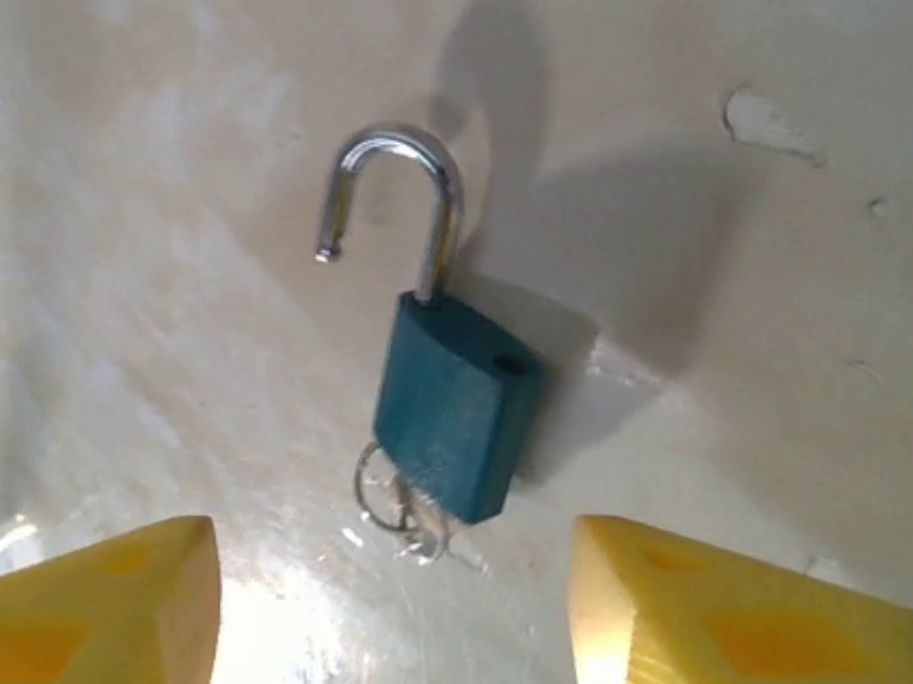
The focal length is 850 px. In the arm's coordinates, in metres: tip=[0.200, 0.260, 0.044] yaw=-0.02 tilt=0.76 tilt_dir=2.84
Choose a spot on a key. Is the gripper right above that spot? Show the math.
Key: pixel (400, 508)
Where the gripper would land: (539, 458)
Gap right in the picture ≈ -0.030 m
Gap up in the picture ≈ -0.023 m
Picture right, in the arm's axes = (cos(yaw), sin(yaw)) = (cos(-0.02), sin(-0.02)) = (1.000, -0.020)
Picture up, in the arm's axes = (-sin(yaw), cos(yaw)) = (0.020, 1.000)
Move = gap right × picture right + gap up × picture up = -0.030 × (1.000, -0.020) + (-0.023) × (0.020, 1.000) = (-0.030, -0.022) m
Target = tip + move = (0.200, 0.260) + (-0.030, -0.022) = (0.170, 0.238) m
Distance to move = √((-0.030)² + (-0.022)²) = 0.037 m
Lined up (within 0.02 m)? 0.037 ≥ 0.02, so no
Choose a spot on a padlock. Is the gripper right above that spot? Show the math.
Padlock: pixel (454, 402)
Where the gripper would land: (539, 458)
Gap right in the picture ≈ -0.010 m
Gap up in the picture ≈ 0.007 m
Picture right, in the arm's axes = (cos(yaw), sin(yaw)) = (cos(-0.02), sin(-0.02)) = (1.000, -0.020)
Picture up, in the arm's axes = (-sin(yaw), cos(yaw)) = (0.020, 1.000)
Move = gap right × picture right + gap up × picture up = -0.010 × (1.000, -0.020) + 0.007 × (0.020, 1.000) = (-0.010, 0.007) m
Target = tip + move = (0.200, 0.260) + (-0.010, 0.007) = (0.190, 0.267) m
Distance to move = √((-0.010)² + 0.007²) = 0.012 m
Lined up (within 0.02 m)? 0.012 < 0.02, so yes
